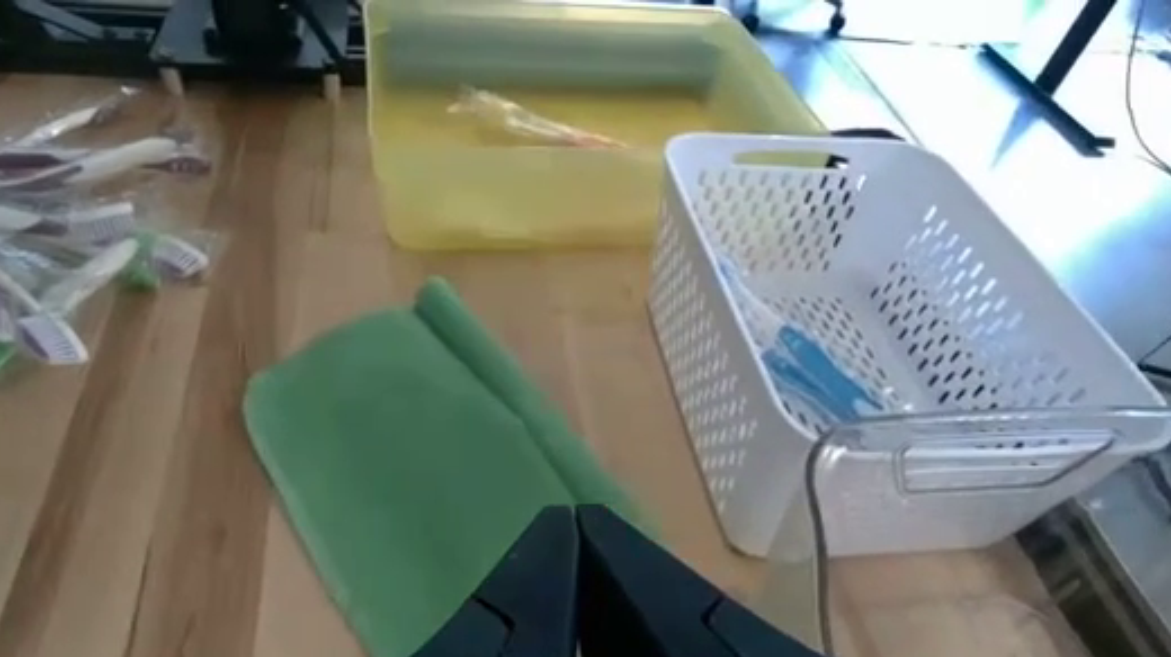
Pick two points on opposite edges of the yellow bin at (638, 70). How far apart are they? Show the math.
True size ≈ 27.1 cm
Edges: (370, 124), (820, 124)
Size in pixels = 820 − 370 = 450 px
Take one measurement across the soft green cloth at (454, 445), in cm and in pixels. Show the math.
True size ≈ 11.5 cm
Edges: (301, 536), (542, 394)
Size in pixels = √((542 − 301)² + (536 − 394)²) = 280 px
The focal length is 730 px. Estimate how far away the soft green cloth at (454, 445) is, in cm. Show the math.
Depth = focal length × true size / size in pixels = 730 × 11.5 / 280 = 30.0 cm
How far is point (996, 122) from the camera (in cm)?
248.2
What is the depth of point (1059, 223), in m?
2.096
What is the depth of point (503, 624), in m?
0.067
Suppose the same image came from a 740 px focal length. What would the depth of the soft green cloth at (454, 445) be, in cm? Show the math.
Depth = focal length × true size / size in pixels = 740 × 11.5 / 280 = 30.4 cm
